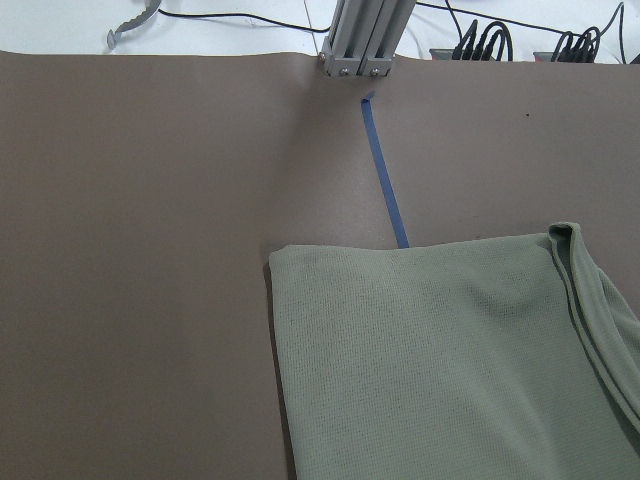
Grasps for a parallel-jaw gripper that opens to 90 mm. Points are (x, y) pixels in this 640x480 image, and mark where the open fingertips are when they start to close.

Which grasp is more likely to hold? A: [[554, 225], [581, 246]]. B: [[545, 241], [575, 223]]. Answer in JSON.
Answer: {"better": "B", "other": "finger_hits_object"}

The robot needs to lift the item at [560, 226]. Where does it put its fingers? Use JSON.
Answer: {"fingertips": [[538, 239], [585, 224]]}

